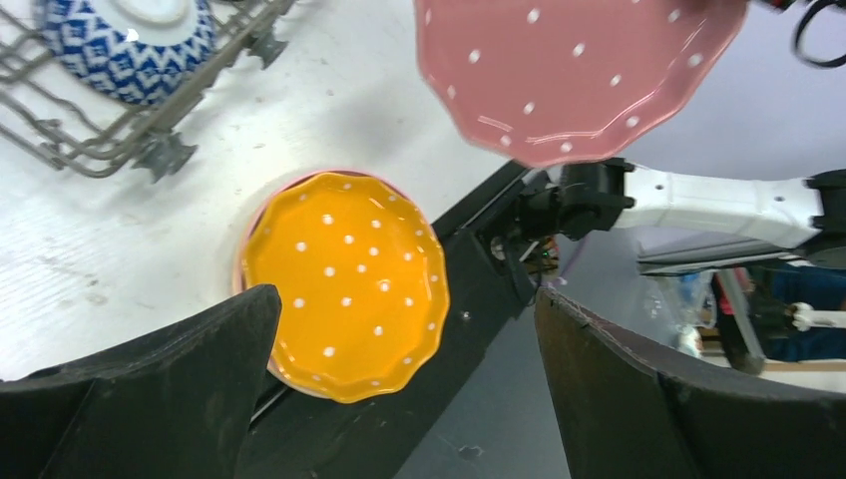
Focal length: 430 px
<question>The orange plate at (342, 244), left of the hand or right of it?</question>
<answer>left</answer>
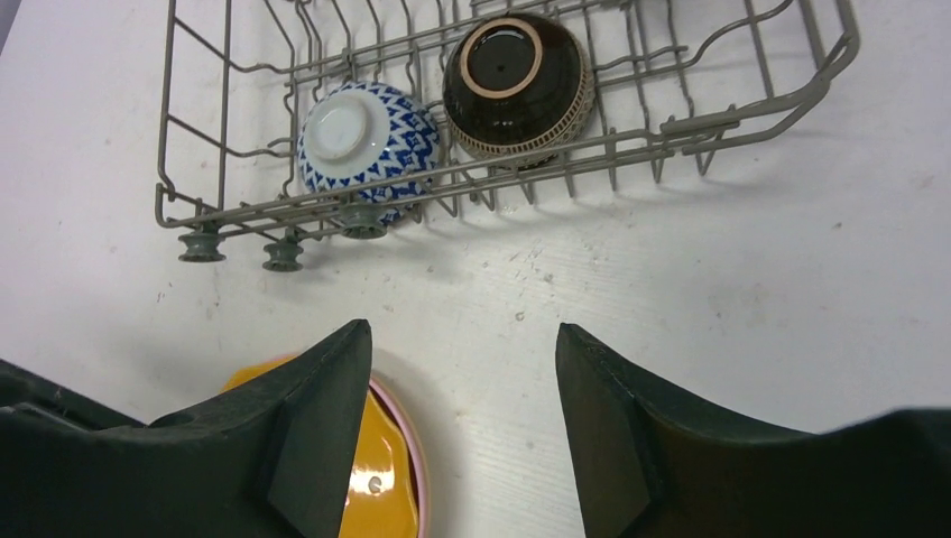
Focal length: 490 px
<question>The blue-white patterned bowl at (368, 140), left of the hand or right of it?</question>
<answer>left</answer>
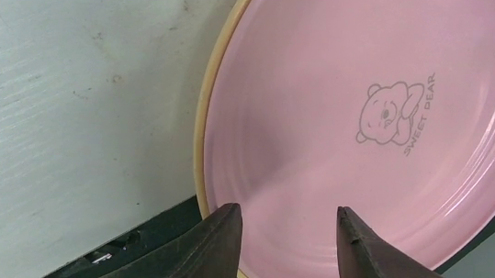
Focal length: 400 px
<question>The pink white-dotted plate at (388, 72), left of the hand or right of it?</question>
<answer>right</answer>
